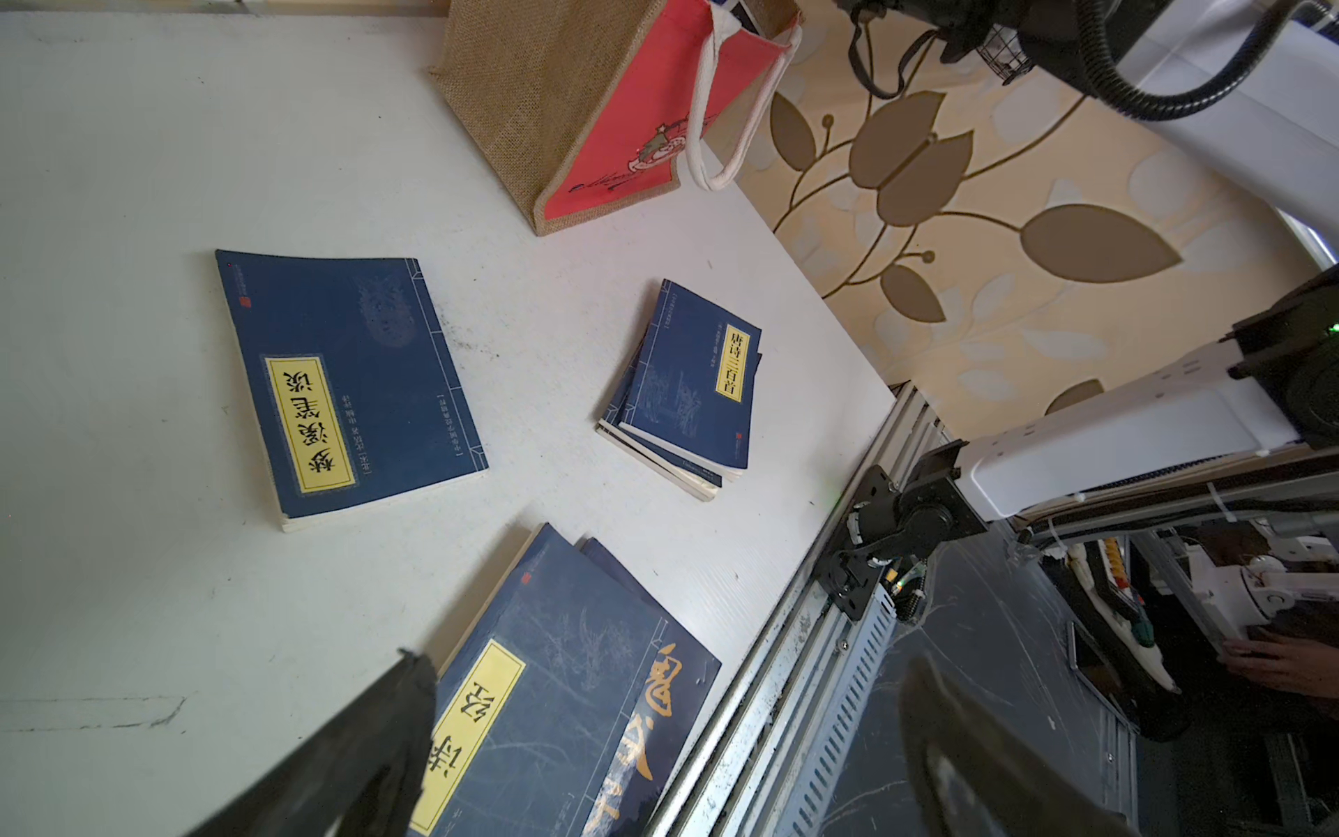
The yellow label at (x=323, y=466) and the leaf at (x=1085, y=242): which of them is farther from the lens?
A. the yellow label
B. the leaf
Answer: B
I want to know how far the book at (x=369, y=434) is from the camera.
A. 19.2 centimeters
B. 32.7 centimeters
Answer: B
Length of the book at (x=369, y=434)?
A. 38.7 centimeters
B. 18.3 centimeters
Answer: B
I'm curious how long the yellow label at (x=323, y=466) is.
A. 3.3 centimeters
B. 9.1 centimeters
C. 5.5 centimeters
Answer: B
